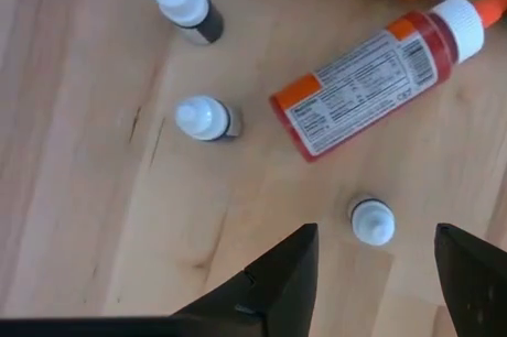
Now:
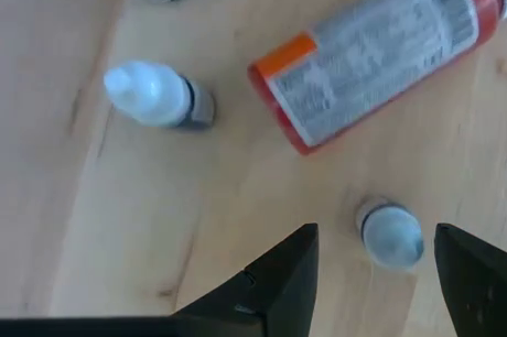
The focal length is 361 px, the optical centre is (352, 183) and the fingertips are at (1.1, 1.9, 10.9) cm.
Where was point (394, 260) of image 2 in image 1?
[375, 240]
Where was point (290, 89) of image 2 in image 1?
[301, 116]
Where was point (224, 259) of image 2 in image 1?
[245, 241]
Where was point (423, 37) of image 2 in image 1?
[397, 80]
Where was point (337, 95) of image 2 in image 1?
[335, 121]
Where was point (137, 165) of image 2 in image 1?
[180, 168]
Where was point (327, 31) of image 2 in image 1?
[328, 75]
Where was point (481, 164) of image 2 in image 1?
[444, 169]
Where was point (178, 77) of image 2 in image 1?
[220, 106]
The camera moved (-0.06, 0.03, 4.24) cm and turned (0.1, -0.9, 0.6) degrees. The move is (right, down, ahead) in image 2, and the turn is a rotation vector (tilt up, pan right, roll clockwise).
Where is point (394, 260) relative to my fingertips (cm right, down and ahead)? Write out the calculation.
Match in image 1: (375, 240)
Lens distortion: small
Without the rotation = (375, 240) rotated by (-0.1, 0.9, -0.6) degrees = (381, 240)
Parallax in y = 240 − 260 = -20 px
Pixels from centre = 240 − 183 = 57 px
Depth = (focal length × move down − pixels from centre × move ahead) ÷ parallax = (361 × 0.03 − 57 × 4.24) ÷ (-20) = (10.83 − 241.68) ÷ (-20) = -230.85 ÷ (-20) = 11.5 cm
Right of the camera = (x − centre x) × depth ÷ focal length = (394 − 352) × 11.5 ÷ 361 = 1.3 cm
Down from the camera = (y − centre y) × depth ÷ focal length = (260 − 183) × 11.5 ÷ 361 = 2.5 cm
From the fingertips = (right, down, depth) − fingertips = (1.3, 2.5, 11.5) − (1.1, 1.9, 10.9) = (0.2, 0.6, 0.6) cm
Between the fingers? yes
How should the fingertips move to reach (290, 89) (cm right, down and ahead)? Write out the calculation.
Match in image 1: (301, 116)
Lens distortion: small
Without the rotation = (301, 116) rotated by (-0.1, 0.9, -0.6) degrees = (306, 117)
Parallax in y = 117 − 89 = 28 px
Pixels from centre = 117 − 183 = -66 px
Depth = (focal length × move down − pixels from centre × move ahead) ÷ parallax = (361 × 0.03 − (-66) × 4.24) ÷ 28 = (10.83 − (-279.84)) ÷ 28 = 290.67 ÷ 28 = 10.4 cm
Right of the camera = (x − centre x) × depth ÷ focal length = (290 − 352) × 10.4 ÷ 361 = -1.8 cm
Down from the camera = (y − centre y) × depth ÷ focal length = (89 − 183) × 10.4 ÷ 361 = -2.7 cm
From the fingertips = (right, down, depth) − fingertips = (-1.8, -2.7, 10.4) − (1.1, 1.9, 10.9) = (-2.9, -4.6, -0.5) cm
Between the fingers? no
